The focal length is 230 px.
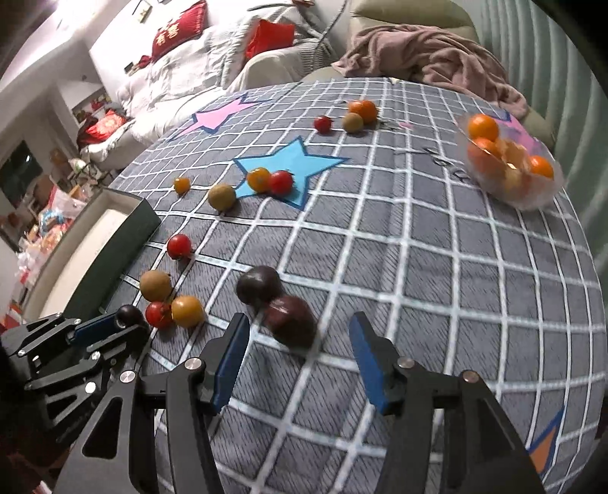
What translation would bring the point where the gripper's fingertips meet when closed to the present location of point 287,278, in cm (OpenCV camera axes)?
(-0.8, -2.4, 2.2)

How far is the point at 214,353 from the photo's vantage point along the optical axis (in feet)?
0.270

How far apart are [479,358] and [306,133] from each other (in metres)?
0.289

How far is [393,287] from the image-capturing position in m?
0.132

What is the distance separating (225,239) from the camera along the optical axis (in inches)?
7.19

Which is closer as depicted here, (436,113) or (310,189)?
(310,189)

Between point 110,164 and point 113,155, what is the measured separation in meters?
0.271

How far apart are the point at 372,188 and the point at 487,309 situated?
131 millimetres

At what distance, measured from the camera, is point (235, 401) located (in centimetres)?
11.2

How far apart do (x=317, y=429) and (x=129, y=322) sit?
0.145 metres

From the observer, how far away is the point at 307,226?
0.565ft

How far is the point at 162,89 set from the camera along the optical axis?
4.621 feet

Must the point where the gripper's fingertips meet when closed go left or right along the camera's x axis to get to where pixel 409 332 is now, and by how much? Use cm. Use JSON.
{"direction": "right", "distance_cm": 6.0}

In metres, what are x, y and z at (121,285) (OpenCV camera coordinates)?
(-0.174, 0.026, 0.181)

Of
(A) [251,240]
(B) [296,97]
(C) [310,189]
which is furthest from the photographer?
(B) [296,97]

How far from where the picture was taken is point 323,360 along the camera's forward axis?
117 millimetres

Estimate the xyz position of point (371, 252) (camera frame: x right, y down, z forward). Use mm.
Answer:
(48, -5, 149)

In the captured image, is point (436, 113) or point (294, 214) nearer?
point (294, 214)

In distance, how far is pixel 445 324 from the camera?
11.2cm

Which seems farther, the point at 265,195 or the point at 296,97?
the point at 296,97

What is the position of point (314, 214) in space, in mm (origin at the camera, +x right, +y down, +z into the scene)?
(12, -35, 178)

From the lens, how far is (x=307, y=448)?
9.0cm

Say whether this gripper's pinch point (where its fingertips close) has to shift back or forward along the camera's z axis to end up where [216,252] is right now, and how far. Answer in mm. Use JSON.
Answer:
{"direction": "forward", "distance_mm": 48}

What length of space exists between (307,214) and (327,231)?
0.083 ft

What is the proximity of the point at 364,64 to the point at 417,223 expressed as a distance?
77.0 centimetres

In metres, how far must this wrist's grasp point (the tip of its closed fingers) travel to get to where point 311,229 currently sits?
0.072

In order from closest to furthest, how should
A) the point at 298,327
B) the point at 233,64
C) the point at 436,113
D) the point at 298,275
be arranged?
the point at 298,327 → the point at 298,275 → the point at 436,113 → the point at 233,64
